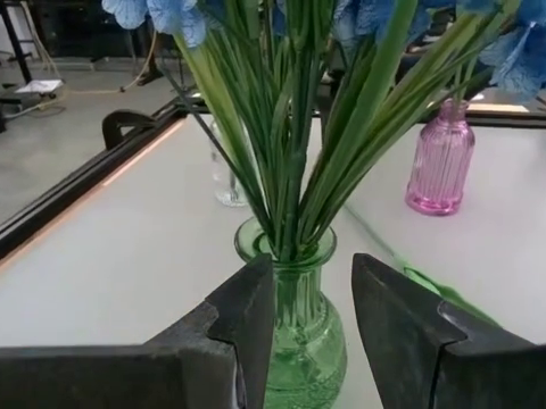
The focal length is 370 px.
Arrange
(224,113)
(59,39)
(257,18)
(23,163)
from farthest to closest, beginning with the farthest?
(59,39)
(23,163)
(224,113)
(257,18)

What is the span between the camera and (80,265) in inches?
14.83

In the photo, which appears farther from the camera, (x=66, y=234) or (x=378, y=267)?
(x=66, y=234)

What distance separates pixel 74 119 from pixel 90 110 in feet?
0.868

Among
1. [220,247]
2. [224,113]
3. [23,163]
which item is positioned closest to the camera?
[224,113]

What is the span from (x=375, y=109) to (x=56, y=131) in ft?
11.984

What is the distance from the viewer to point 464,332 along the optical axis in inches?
2.41

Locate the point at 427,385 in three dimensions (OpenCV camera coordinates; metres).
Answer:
(0.027, 0.032, 0.063)

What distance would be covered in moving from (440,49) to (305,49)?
0.045 m

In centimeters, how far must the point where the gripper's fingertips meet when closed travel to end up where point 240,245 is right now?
7.2

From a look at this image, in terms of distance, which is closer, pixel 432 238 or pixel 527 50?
pixel 527 50

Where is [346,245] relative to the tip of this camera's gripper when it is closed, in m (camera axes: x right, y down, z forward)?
(0.067, 0.024, 0.285)

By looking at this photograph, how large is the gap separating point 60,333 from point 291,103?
283 millimetres

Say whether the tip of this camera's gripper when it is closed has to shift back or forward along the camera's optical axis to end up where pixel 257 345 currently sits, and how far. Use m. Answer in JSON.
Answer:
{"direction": "back", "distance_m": 0.033}

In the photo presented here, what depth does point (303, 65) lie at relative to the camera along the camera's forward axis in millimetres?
132

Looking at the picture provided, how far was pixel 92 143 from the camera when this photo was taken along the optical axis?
295.2cm

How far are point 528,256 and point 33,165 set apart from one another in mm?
2997

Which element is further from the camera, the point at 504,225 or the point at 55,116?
the point at 55,116

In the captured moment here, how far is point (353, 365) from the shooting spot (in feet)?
0.890

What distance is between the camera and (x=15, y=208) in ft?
6.982

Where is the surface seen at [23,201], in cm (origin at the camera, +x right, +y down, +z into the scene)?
(-148.0, -1.7, 219.0)

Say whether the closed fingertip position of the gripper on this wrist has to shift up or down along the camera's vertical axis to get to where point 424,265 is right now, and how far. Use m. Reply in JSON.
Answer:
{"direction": "down", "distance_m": 0.041}

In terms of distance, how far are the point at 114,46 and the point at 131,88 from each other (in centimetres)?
69.3

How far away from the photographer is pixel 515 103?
2.444 ft

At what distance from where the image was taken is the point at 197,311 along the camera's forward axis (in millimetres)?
71

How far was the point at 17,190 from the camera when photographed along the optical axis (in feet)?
7.591

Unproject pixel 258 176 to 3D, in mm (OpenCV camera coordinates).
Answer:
(-6, -12, 160)
